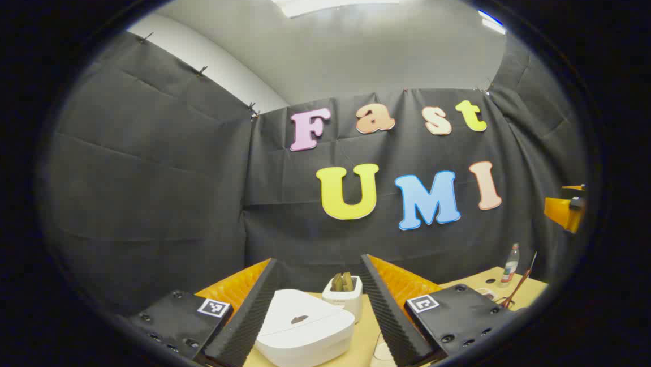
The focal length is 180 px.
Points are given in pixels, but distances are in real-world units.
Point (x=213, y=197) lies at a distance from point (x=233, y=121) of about 0.7 m.
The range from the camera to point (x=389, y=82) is 2.4 m.
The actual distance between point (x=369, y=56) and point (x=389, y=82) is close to 0.6 m.
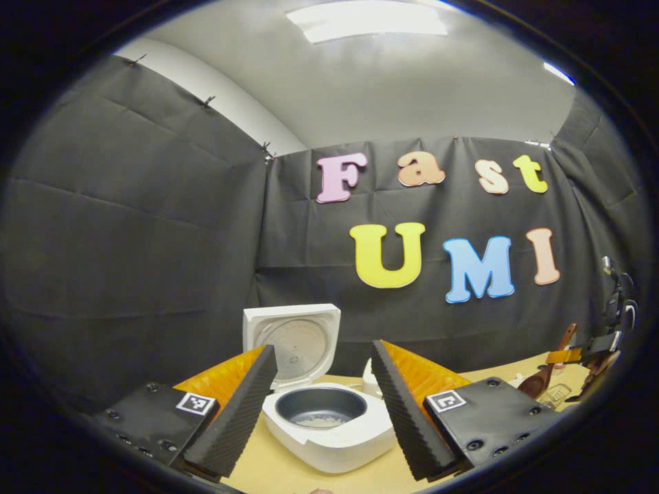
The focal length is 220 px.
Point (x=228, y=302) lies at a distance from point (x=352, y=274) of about 0.6 m.
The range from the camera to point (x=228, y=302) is 1.0 m.
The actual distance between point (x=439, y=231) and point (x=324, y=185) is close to 0.7 m.
